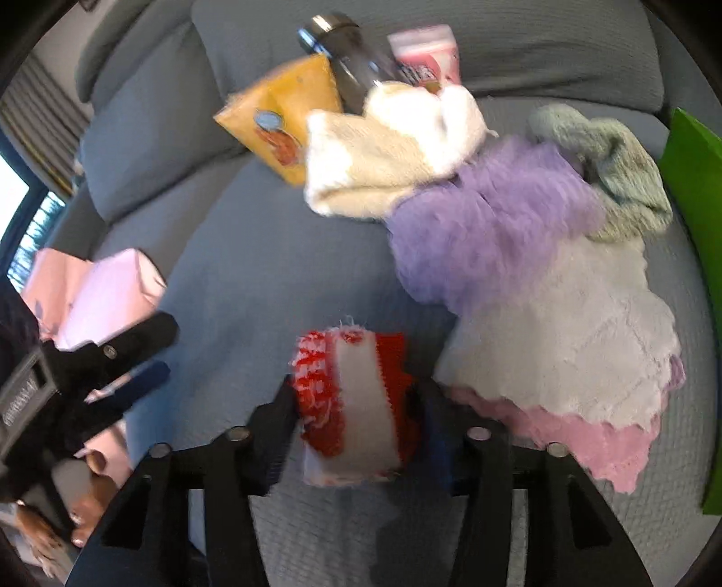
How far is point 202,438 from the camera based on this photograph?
6.35 inches

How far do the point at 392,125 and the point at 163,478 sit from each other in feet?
0.708

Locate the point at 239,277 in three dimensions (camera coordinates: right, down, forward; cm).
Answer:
(-10.0, -2.5, 22.1)

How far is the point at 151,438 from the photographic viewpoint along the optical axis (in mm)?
180

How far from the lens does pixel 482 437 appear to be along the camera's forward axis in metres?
0.069

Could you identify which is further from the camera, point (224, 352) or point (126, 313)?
point (126, 313)

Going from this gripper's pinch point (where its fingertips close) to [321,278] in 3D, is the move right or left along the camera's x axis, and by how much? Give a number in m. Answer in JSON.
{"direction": "left", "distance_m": 0.026}

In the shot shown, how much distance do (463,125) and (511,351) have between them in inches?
5.03

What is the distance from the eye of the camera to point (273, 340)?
0.175m

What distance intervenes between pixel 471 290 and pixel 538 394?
0.056 meters

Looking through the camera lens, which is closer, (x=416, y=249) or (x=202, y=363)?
(x=416, y=249)

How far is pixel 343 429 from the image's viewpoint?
100 mm

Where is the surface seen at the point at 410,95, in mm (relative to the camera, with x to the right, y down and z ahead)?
(41, -166, 171)

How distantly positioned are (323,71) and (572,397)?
0.300 metres

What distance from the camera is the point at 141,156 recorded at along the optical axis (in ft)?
1.206

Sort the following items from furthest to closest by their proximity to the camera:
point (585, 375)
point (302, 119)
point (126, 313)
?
point (126, 313) → point (302, 119) → point (585, 375)

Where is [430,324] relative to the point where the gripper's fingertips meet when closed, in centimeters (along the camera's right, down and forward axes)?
(3.7, -2.7, 1.3)

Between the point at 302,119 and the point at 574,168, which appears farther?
the point at 302,119

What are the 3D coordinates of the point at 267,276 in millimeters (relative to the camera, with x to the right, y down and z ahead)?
(-70, -24, 207)

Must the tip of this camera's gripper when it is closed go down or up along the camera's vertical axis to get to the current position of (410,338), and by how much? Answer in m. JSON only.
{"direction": "up", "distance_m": 0.021}

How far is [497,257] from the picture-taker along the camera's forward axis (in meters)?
0.103

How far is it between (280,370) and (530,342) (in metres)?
0.137

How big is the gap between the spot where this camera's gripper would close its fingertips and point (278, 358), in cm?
6.3

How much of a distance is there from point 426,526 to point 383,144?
21.5cm

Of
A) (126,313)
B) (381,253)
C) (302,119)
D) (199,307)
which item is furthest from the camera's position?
(126,313)

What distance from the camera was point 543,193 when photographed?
0.296 feet

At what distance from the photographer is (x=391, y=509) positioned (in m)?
0.106
